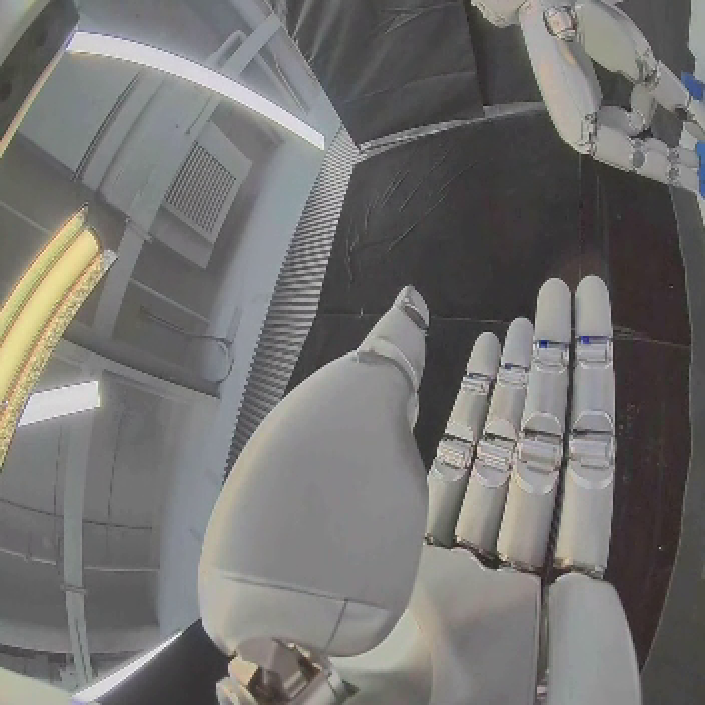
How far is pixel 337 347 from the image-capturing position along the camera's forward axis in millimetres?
995

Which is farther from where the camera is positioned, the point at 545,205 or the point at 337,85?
the point at 337,85

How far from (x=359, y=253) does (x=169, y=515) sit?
1776 mm

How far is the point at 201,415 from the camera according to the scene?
1.63m

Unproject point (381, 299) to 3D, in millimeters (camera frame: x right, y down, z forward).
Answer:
(96, -144, 912)

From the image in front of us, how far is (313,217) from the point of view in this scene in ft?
4.55

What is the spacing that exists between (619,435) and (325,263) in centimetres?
116.3

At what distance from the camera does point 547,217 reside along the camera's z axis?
0.60 m

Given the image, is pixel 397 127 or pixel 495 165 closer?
pixel 495 165

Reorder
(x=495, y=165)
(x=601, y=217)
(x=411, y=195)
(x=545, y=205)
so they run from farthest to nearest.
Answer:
(x=411, y=195), (x=495, y=165), (x=545, y=205), (x=601, y=217)

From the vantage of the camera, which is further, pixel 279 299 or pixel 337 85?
pixel 279 299

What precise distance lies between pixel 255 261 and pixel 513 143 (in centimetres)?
151.3

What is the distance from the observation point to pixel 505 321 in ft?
2.05

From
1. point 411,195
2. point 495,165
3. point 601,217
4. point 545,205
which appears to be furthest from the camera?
point 411,195

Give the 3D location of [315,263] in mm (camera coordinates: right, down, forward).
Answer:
(-177, -332, 1257)

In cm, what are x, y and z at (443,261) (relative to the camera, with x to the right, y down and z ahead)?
(27.2, -22.8, 78.7)

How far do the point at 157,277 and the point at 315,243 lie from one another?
1.21 m

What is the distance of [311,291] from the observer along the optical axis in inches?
48.17

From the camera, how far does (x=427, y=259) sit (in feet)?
2.71

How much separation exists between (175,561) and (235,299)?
1427mm

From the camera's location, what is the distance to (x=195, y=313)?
185.2cm

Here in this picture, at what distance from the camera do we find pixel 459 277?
29.08 inches

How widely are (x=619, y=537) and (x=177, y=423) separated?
7.223 feet
